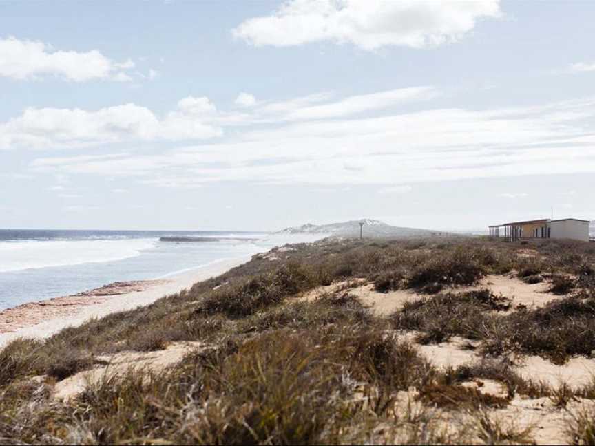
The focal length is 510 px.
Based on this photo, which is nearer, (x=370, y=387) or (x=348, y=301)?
(x=370, y=387)

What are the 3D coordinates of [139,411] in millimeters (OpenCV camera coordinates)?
(-1204, 1435, 3904)

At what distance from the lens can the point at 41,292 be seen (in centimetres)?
2606

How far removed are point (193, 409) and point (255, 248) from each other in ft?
238

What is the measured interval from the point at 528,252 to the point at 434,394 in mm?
16961

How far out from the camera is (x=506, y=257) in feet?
49.5

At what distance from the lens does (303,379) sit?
383cm

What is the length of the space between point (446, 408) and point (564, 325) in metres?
5.07

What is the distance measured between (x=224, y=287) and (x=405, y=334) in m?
8.23

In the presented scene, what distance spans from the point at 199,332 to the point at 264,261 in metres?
17.3

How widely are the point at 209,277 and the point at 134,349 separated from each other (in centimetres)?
2043

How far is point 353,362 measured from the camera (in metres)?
5.20

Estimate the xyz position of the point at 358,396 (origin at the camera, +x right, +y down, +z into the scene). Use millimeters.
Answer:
(519, 1480, 4359)

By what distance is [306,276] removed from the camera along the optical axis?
14.3 metres

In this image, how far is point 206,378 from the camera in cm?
428

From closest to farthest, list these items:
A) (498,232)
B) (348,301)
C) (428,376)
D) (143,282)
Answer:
(428,376) < (348,301) < (143,282) < (498,232)

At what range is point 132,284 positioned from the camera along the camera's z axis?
93.8 ft

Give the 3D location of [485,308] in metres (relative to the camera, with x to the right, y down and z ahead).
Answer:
(3.83, 1.74, 10.41)

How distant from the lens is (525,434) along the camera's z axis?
12.3 ft

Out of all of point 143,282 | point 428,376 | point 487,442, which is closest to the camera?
point 487,442

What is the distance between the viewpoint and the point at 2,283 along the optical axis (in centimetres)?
2956

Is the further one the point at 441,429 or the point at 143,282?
the point at 143,282

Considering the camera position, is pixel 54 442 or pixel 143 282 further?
pixel 143 282
